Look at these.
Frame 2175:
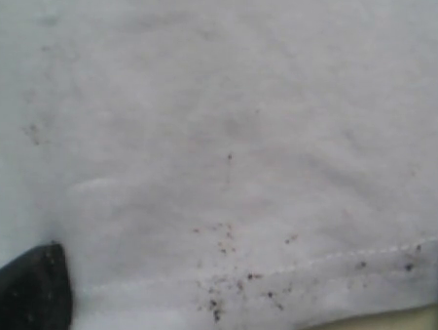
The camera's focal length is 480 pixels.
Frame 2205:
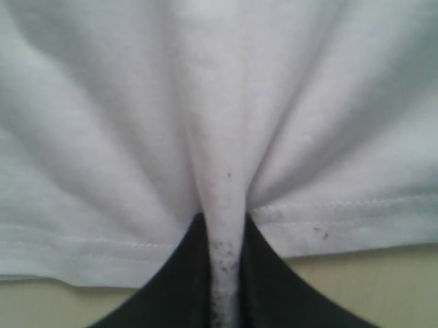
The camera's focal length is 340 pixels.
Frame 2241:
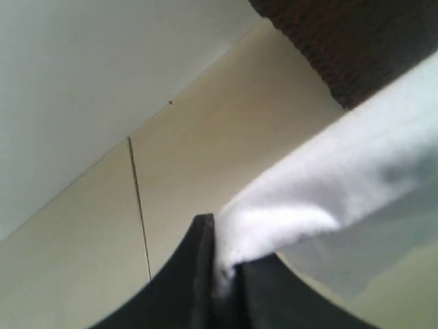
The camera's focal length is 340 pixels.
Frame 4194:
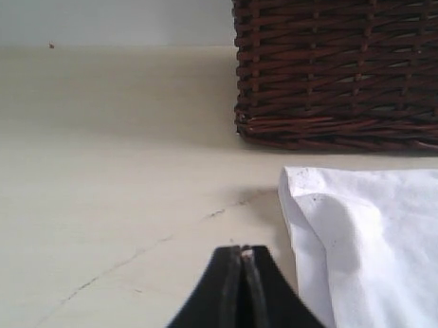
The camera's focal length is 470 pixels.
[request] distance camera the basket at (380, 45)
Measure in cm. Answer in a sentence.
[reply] Measured from the camera, the basket at (380, 45) is 38.3 centimeters away.
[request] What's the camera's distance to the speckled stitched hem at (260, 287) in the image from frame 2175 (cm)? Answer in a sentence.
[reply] From the lens, the speckled stitched hem at (260, 287) in the image from frame 2175 is about 12.4 centimeters away.
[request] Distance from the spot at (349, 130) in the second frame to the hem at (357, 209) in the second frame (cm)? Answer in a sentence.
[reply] The spot at (349, 130) in the second frame lies at a distance from the hem at (357, 209) in the second frame of about 2.8 centimeters.
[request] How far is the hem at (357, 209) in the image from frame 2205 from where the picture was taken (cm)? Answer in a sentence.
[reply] Seen from the camera, the hem at (357, 209) in the image from frame 2205 lies at a depth of 11.7 centimeters.
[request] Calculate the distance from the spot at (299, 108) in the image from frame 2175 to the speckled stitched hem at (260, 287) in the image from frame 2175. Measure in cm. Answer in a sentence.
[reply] From the spot at (299, 108) in the image from frame 2175 to the speckled stitched hem at (260, 287) in the image from frame 2175 it is 4.7 centimeters.
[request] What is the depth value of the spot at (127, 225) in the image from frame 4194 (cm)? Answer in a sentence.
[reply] Relative to the camera, the spot at (127, 225) in the image from frame 4194 sits at a depth of 37.6 centimeters.
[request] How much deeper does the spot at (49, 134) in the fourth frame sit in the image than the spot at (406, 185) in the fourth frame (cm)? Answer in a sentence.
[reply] The front-to-back separation from the spot at (406, 185) in the fourth frame back to the spot at (49, 134) in the fourth frame is 9.5 centimeters.
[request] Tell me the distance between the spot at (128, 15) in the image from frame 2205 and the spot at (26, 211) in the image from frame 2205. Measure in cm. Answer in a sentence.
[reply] The vector from the spot at (128, 15) in the image from frame 2205 to the spot at (26, 211) in the image from frame 2205 has a length of 7.6 centimeters.
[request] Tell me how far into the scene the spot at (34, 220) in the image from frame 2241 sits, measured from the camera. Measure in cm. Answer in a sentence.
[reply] The z-distance from the camera to the spot at (34, 220) in the image from frame 2241 is 81.9 centimeters.
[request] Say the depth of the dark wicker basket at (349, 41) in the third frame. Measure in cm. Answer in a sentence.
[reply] The distance from the camera to the dark wicker basket at (349, 41) in the third frame is 32.3 centimeters.
